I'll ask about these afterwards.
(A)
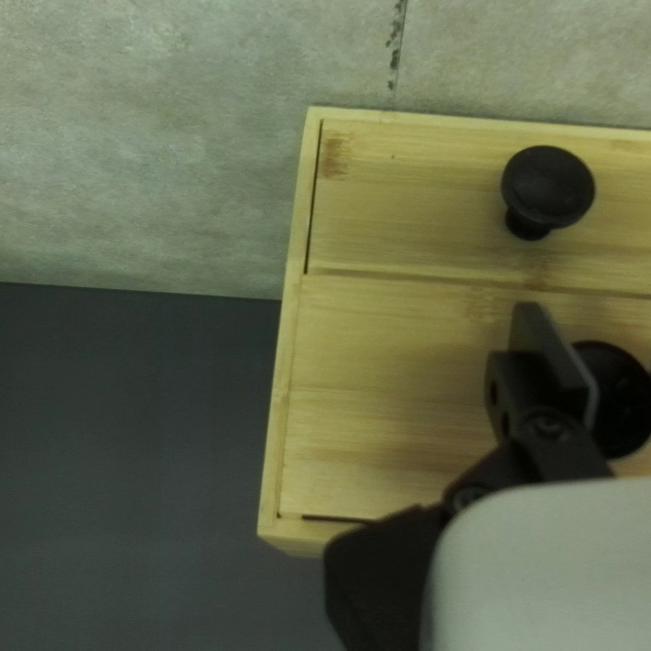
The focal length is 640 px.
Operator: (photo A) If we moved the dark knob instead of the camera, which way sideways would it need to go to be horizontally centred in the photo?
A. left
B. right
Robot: A. left
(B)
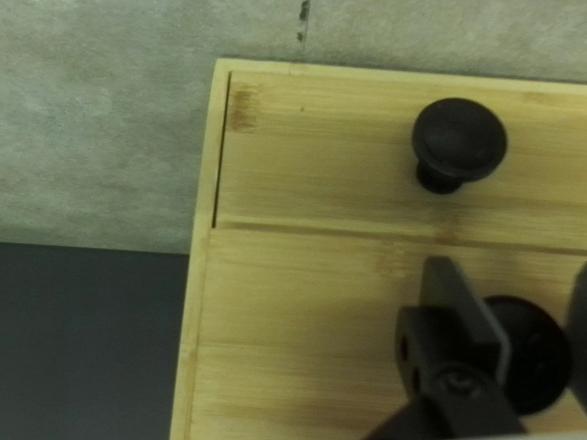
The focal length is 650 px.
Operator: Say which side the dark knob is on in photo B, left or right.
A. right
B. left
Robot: A. right
